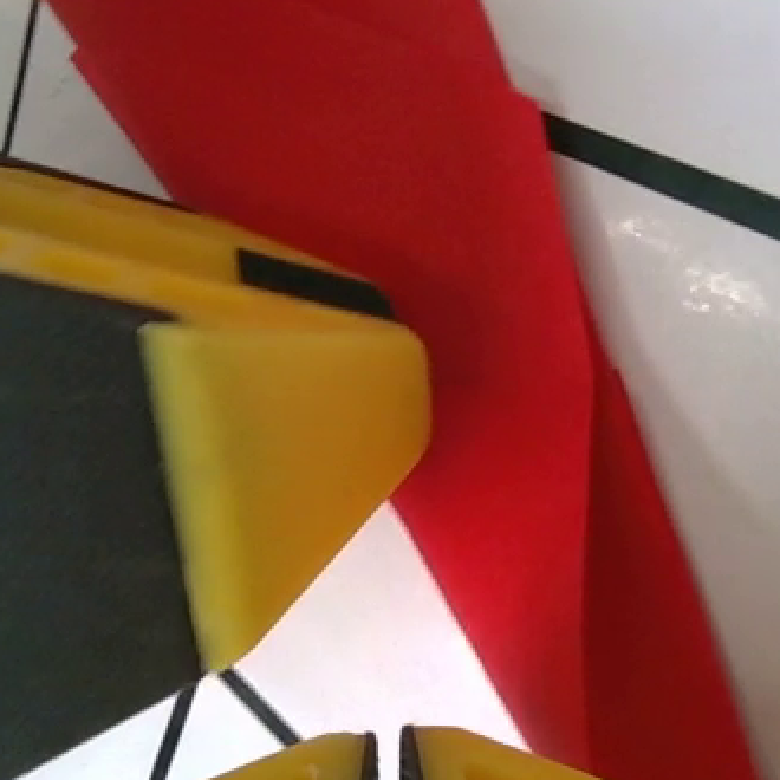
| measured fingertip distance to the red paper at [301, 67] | 0.100 meters |
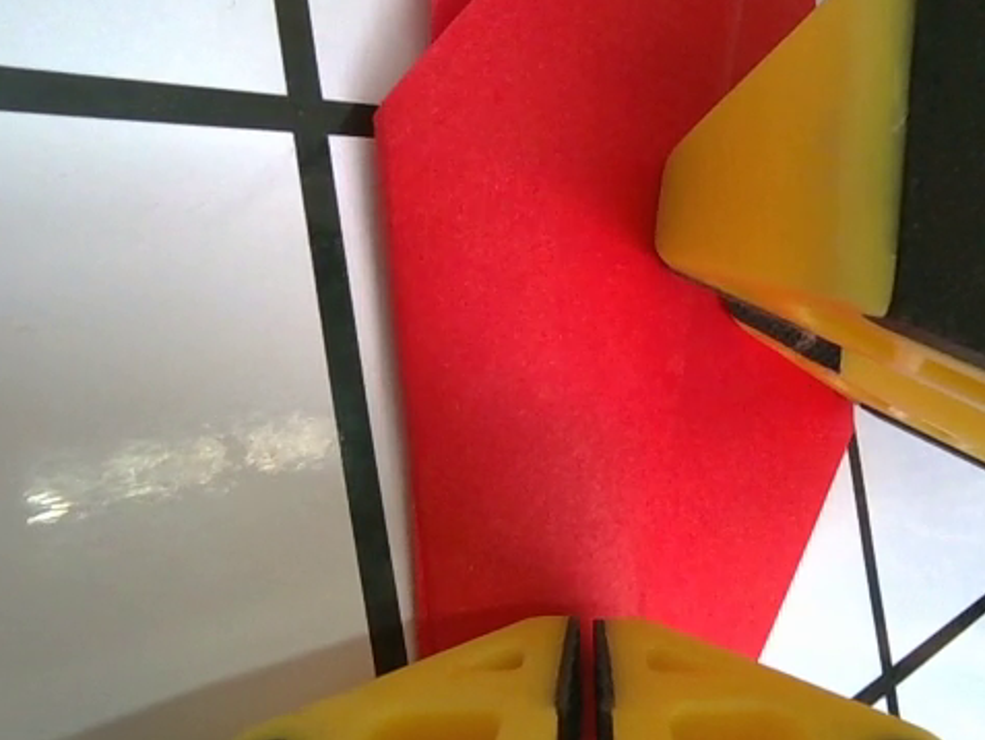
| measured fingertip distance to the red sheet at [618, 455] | 0.025 meters |
